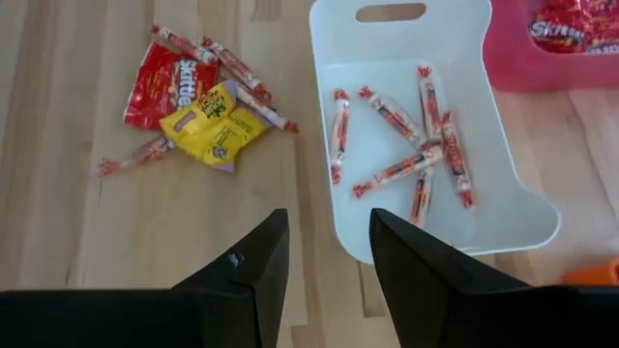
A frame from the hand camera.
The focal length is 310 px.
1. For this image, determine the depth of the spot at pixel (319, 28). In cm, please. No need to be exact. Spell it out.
Twenty-four centimetres.
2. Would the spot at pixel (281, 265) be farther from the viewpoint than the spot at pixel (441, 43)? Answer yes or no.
No.
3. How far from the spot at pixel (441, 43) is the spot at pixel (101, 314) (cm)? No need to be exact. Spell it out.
Thirty-one centimetres.
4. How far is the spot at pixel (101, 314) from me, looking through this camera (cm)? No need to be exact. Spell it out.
Four centimetres.
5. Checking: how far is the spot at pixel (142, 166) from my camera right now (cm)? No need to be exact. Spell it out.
Twenty-seven centimetres.
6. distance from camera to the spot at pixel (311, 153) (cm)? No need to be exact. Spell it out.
Twenty-eight centimetres.
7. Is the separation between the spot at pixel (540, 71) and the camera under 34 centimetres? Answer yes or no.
Yes.
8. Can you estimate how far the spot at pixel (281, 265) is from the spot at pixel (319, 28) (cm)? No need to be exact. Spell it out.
Twenty-one centimetres.
